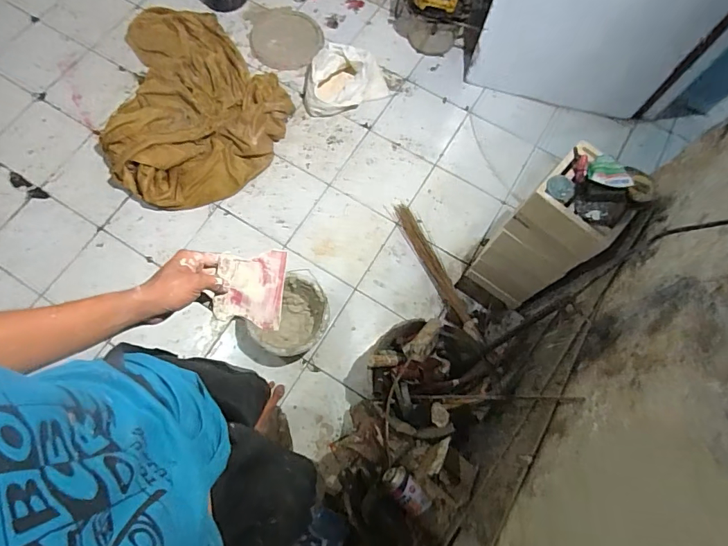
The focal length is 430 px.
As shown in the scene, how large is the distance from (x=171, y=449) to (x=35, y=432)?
15.9 cm

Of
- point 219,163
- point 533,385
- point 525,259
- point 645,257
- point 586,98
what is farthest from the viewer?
point 586,98

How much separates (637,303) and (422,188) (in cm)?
94.5

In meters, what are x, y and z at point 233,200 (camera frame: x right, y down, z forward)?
(-0.492, -0.271, 1.605)

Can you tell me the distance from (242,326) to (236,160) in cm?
64.5

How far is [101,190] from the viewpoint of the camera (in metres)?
1.584

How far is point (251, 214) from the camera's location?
1.593 m

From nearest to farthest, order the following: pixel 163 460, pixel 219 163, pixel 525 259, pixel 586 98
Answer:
pixel 163 460 → pixel 525 259 → pixel 219 163 → pixel 586 98

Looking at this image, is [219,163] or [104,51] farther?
[104,51]

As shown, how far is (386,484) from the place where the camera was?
105.7 cm

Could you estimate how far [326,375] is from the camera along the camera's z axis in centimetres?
142.6

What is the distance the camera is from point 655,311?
781mm

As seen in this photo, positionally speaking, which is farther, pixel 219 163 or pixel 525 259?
pixel 219 163

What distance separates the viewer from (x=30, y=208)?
156.0cm

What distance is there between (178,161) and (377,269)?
832 millimetres

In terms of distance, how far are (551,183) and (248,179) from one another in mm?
1083

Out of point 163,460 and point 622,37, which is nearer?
point 163,460

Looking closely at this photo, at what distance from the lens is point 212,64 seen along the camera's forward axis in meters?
1.779

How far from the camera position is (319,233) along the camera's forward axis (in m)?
1.585

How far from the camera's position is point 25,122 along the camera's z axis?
167.1cm

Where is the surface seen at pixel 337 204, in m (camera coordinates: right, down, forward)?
(-0.102, -0.256, 1.628)

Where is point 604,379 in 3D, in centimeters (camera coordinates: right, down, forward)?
(43.9, 19.5, 81.8)

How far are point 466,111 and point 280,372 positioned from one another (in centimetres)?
126.9
